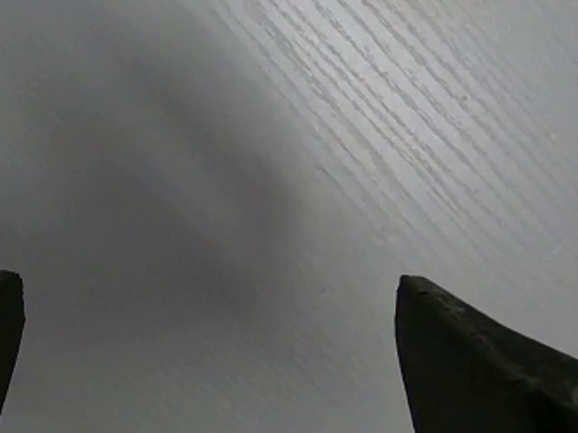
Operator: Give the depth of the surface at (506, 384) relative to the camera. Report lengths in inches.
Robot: The camera is 3.6 inches from the surface at (506, 384).
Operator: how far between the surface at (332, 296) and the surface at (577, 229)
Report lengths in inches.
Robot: About 3.2 inches.
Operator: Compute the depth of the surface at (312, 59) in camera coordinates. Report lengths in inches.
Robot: About 8.0 inches from the camera.
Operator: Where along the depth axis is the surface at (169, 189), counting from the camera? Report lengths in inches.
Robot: I'd say 8.2 inches.
